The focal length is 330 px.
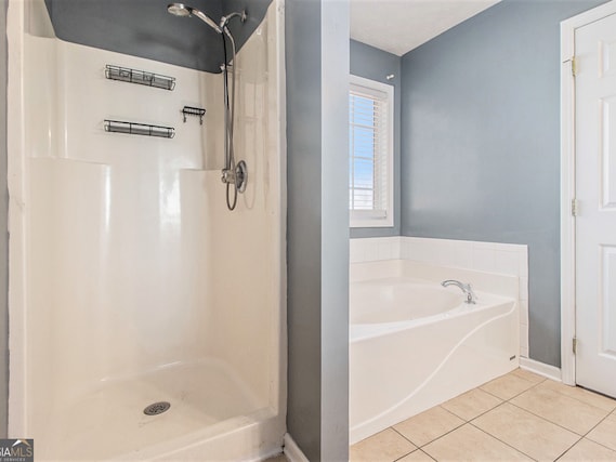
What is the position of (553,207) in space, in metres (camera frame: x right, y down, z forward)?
(1.50, -0.15, 2.02)

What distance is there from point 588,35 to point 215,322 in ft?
9.06

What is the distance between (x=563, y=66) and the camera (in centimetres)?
196

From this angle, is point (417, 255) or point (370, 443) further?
point (417, 255)

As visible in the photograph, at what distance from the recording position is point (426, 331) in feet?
5.52

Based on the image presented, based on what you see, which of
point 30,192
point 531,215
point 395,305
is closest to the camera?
point 30,192

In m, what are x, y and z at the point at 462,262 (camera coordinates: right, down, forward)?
(1.18, 0.24, 2.53)

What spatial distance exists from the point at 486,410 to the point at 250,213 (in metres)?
1.57

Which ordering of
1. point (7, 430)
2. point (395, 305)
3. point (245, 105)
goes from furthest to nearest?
point (395, 305) > point (245, 105) > point (7, 430)

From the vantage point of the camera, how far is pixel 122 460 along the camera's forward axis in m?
1.11

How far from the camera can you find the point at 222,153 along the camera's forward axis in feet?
6.93

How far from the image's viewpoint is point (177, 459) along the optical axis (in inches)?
45.5

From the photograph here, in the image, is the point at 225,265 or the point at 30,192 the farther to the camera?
the point at 225,265

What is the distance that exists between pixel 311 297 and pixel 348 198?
0.40m

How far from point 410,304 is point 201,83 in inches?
85.4

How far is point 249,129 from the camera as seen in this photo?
67.0 inches

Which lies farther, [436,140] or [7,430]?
[436,140]

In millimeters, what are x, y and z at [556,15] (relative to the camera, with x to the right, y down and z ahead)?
(1509, -1305, 2001)

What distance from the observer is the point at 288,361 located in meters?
1.42

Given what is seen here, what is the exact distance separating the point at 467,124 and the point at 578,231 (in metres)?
1.08

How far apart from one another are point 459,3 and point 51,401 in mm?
3374

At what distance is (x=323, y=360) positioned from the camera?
3.92 feet

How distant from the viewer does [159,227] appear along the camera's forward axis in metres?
2.04
